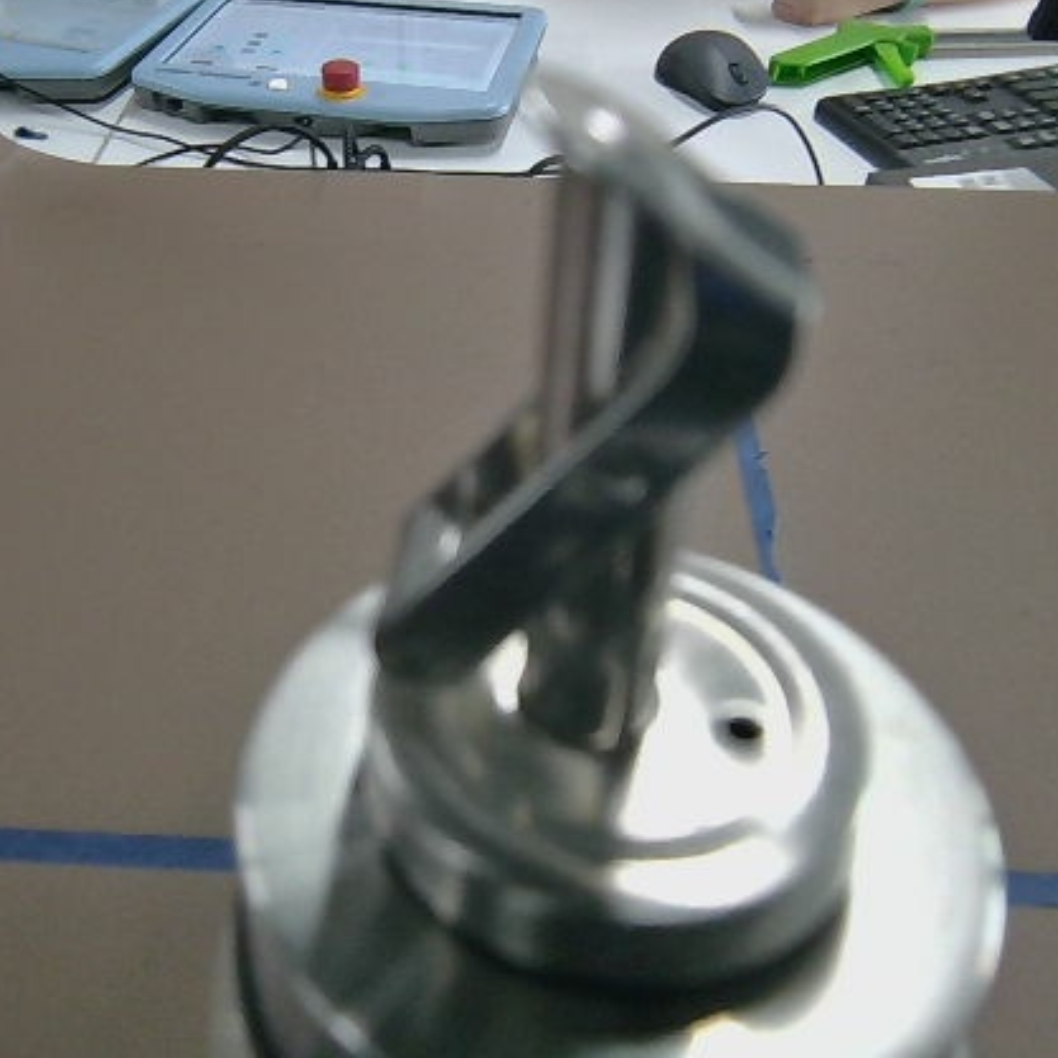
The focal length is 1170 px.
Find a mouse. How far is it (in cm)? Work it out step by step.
Position in the image: (706, 67)
Edges: (667, 44), (765, 93)
Apparent span = sqrt((765 - 667)**2 + (93 - 44)**2) = 110 px
Actual span ~ 9.2 cm
Depth = focal length * actual span / apparent span = 1170 * 9.2 / 110 = 97.9 cm
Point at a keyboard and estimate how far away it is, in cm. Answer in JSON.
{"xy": [998, 117], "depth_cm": 88.0}
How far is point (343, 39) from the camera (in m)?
0.967
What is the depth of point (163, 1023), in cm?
28.3
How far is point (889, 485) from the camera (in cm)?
43.9
